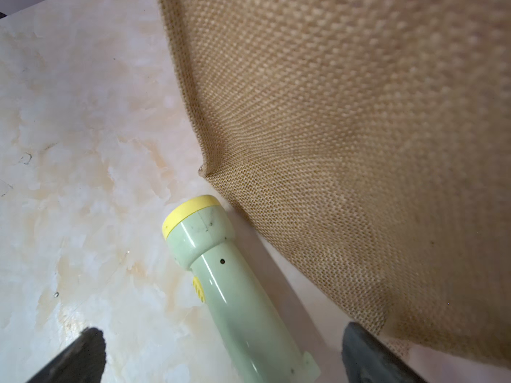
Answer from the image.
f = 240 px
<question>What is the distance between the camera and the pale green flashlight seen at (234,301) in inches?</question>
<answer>About 5.6 inches</answer>
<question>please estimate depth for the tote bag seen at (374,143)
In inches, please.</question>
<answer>About 3.2 inches</answer>
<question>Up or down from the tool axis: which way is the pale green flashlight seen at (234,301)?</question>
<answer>Down</answer>
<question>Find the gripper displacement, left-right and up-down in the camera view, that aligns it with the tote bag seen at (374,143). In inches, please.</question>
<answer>2.0 inches right, then 2.7 inches up</answer>
